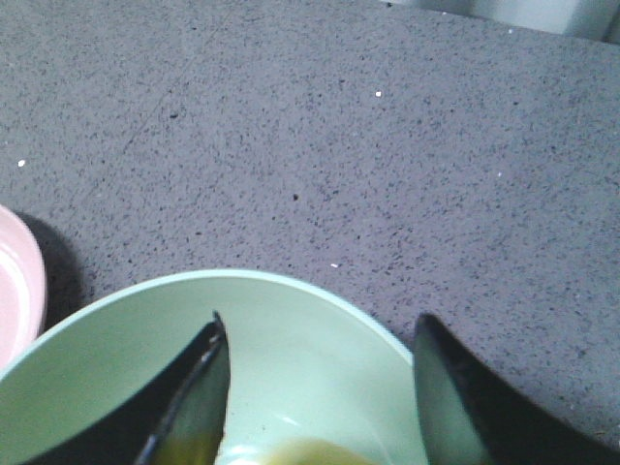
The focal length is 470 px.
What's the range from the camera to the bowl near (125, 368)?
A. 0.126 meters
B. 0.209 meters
B. 0.209 meters
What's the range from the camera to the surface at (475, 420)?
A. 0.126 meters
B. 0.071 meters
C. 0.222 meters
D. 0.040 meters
B. 0.071 meters
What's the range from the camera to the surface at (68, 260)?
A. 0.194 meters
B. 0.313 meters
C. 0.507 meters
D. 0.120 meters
B. 0.313 meters
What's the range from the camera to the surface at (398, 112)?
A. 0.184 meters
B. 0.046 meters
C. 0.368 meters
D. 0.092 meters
C. 0.368 meters
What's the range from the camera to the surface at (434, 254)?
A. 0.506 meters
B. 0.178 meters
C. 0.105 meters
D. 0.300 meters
D. 0.300 meters
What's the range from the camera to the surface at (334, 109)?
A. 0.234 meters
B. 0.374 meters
B. 0.374 meters
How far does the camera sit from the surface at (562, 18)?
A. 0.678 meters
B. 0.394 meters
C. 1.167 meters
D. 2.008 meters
B. 0.394 meters
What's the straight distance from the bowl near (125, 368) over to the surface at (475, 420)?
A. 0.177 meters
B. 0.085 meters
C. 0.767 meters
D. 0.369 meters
A. 0.177 meters
